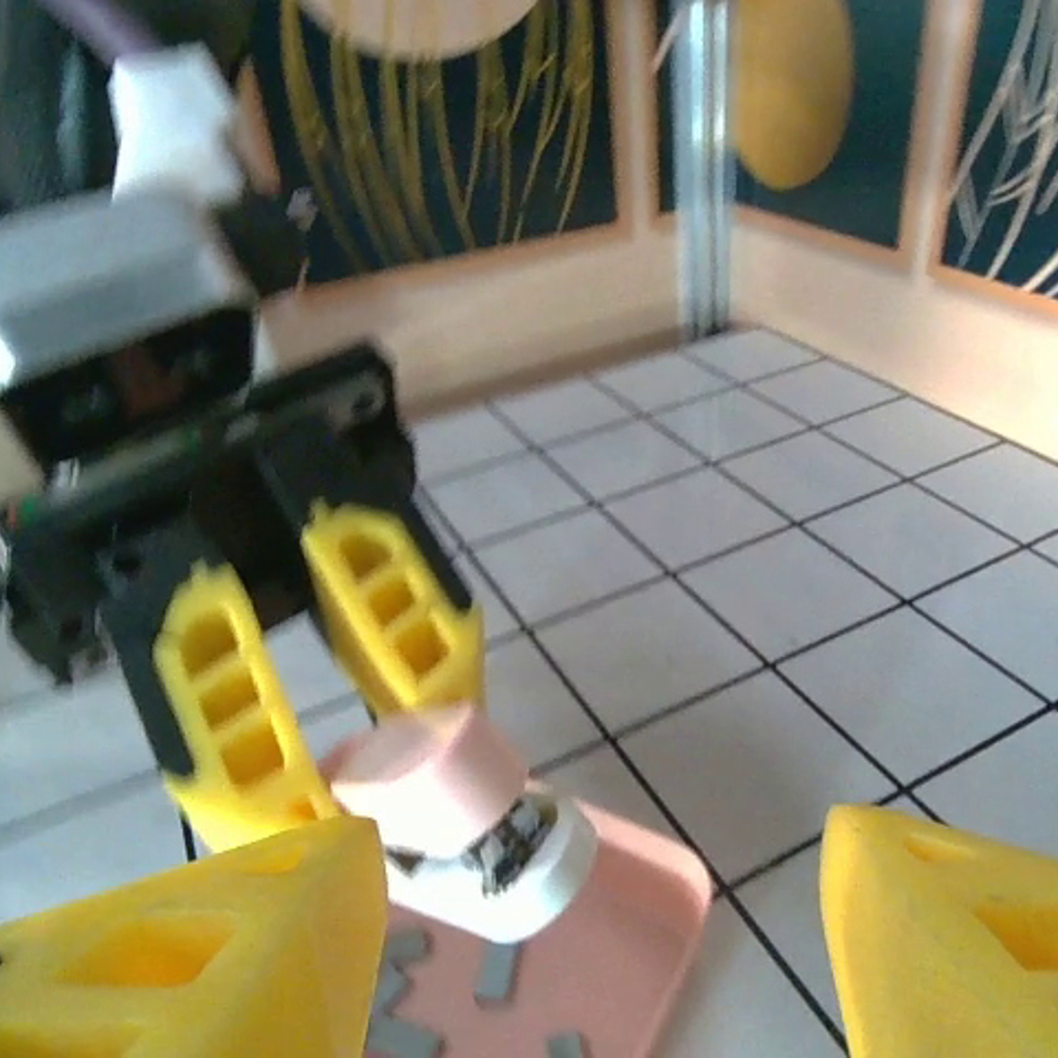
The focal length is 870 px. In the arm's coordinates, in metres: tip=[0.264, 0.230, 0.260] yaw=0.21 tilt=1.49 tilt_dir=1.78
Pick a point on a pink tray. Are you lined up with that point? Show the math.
Pink tray: pixel (602, 975)
Spot straight below the gripper: below the picture
Offset right in the picture ≈ -0.010 m
Offset up in the picture ≈ 0.138 m
Picture right, in the arm's axes = (cos(yaw), sin(yaw)) = (cos(0.21), sin(0.21)) = (0.978, 0.208)
Picture up, in the arm's axes = (-sin(yaw), cos(yaw)) = (-0.208, 0.978)
Move = offset right × picture right + offset up × picture up = -0.010 × (0.978, 0.208) + 0.138 × (-0.208, 0.978) = (-0.038, 0.133) m
Goal = tip + move = (0.264, 0.230) + (-0.038, 0.133) = (0.226, 0.363) m
Distance to move = √((-0.038)² + 0.133²) = 0.138 m
Lined up (within 0.02 m)? 0.138 ≥ 0.02, so no
